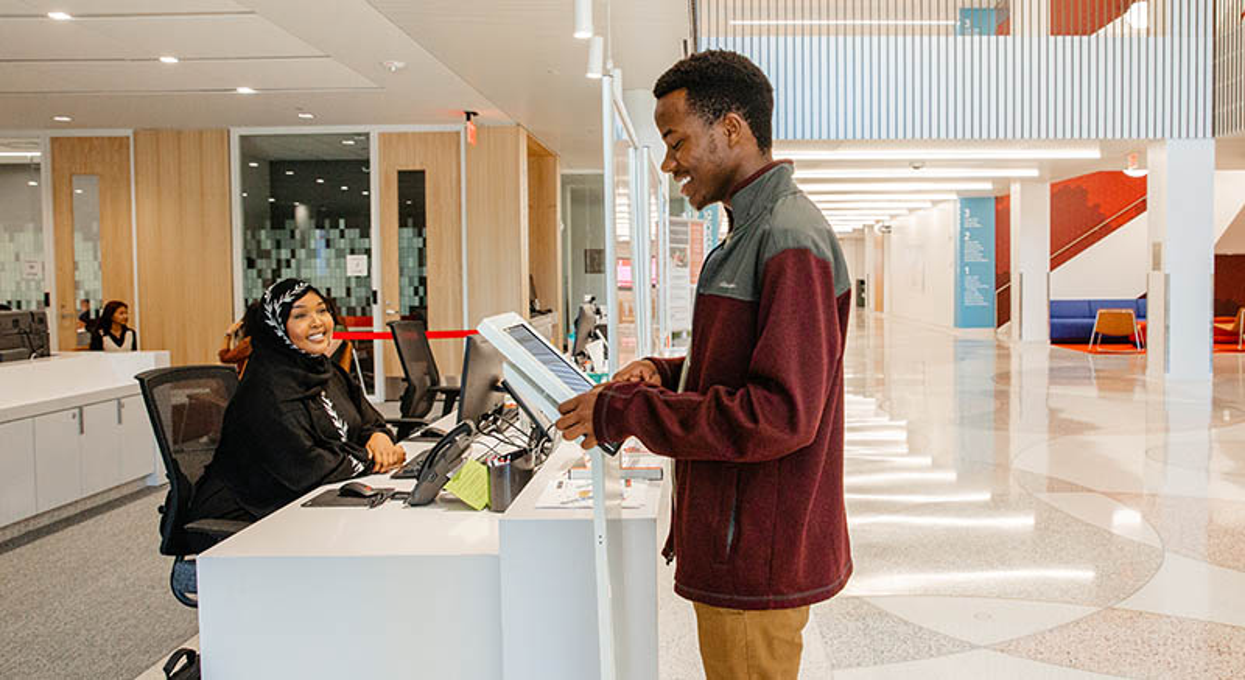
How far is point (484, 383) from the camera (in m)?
3.743
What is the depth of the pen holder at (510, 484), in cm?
268.6
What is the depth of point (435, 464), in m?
2.779
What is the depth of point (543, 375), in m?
1.590
